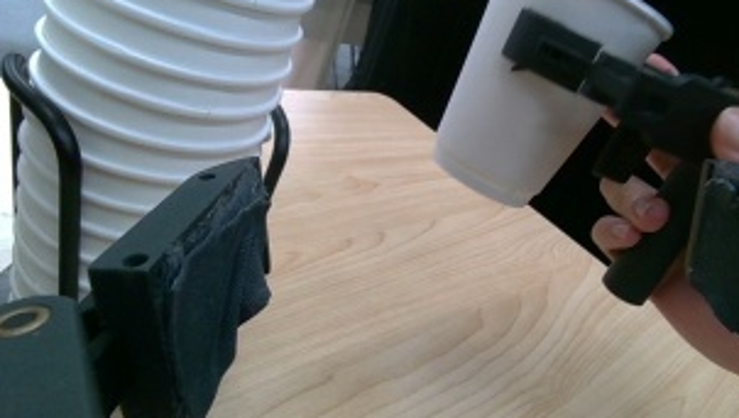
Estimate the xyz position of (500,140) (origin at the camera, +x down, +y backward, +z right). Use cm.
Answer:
(-3.2, -24.5, 6.2)

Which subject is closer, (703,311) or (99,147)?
(99,147)

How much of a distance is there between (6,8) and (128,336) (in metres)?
1.664

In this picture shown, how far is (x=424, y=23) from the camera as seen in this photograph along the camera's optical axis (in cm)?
152.7

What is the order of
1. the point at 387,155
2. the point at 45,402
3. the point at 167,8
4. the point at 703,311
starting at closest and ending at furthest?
1. the point at 45,402
2. the point at 167,8
3. the point at 703,311
4. the point at 387,155

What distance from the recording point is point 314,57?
2.083 meters

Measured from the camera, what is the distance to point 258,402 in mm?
270

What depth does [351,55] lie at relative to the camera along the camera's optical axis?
6.971ft

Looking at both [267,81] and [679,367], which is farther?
[679,367]

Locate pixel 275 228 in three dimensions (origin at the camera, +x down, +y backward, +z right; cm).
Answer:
(1.3, -38.9, -6.6)

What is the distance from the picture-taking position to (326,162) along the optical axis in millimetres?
494

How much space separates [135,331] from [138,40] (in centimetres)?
13.1

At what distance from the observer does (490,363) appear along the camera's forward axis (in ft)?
1.125

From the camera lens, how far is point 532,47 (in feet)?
0.701

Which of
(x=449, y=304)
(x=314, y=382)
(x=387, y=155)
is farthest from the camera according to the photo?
(x=387, y=155)

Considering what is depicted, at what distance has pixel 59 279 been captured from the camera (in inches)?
8.36

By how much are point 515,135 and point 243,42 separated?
0.418ft

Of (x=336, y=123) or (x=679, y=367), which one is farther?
(x=336, y=123)

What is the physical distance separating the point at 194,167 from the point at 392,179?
12.58 inches

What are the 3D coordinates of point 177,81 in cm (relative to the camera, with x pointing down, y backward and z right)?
(-4.3, -18.2, -6.3)

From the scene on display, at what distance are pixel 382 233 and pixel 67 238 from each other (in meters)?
0.256

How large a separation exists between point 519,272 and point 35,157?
0.356 metres

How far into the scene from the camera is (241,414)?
262mm
